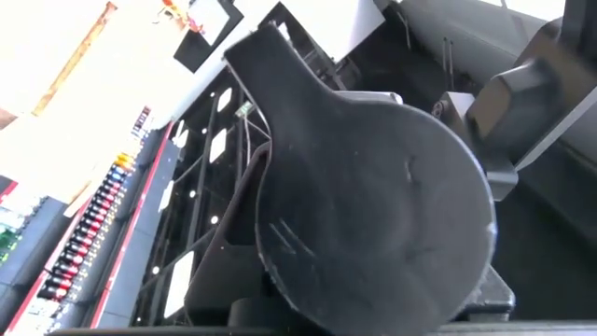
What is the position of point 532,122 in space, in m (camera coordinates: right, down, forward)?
(0.147, -0.028, 0.188)

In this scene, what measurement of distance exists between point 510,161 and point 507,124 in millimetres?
27

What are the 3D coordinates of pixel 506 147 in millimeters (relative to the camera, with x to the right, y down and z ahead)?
(139, -13, 200)

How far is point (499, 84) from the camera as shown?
197 millimetres

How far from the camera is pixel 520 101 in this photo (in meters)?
0.185

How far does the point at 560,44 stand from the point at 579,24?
1.7 centimetres

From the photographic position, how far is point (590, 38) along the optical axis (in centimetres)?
16.4

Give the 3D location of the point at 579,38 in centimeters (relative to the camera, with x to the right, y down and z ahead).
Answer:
(15.8, -7.2, 16.8)

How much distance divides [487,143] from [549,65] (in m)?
0.057

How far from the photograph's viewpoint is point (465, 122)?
22.0 cm

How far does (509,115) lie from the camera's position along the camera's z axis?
189 mm

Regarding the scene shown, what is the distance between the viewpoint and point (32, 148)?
28.90 inches

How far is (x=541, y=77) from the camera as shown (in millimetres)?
186

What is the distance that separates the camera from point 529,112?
0.186 metres

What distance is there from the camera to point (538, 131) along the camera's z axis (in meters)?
0.190
